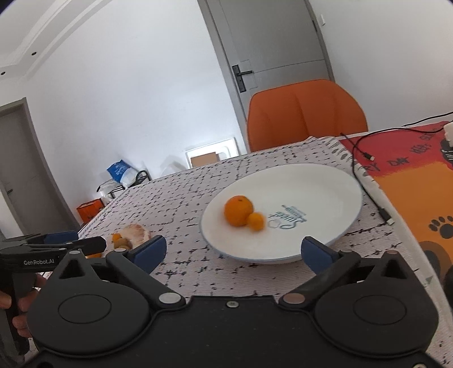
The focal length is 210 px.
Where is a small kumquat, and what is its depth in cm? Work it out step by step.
Location: (256, 221)
Endpoints: (256, 212), (256, 231)
Size in the image = 231 - 212 = 19 px
Physical size ~ 2.4 cm
Depth = focal length * physical size / size in the image = 210 * 2.4 / 19 = 26.5 cm
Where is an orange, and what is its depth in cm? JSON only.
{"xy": [238, 210], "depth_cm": 27.4}
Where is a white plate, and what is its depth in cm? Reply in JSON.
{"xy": [325, 187], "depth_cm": 27.8}
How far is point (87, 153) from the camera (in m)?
1.964
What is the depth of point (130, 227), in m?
0.344
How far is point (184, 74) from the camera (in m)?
1.565
